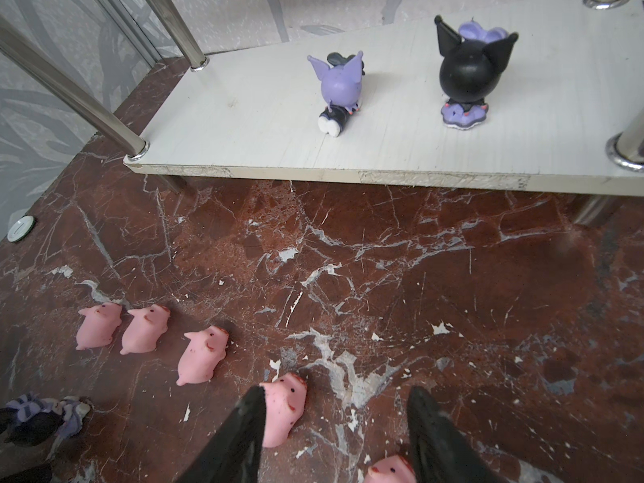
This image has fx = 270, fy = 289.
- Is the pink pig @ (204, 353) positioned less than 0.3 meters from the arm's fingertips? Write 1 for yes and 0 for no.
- 1
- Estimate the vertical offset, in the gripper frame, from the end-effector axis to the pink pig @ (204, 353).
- 0.093 meters down
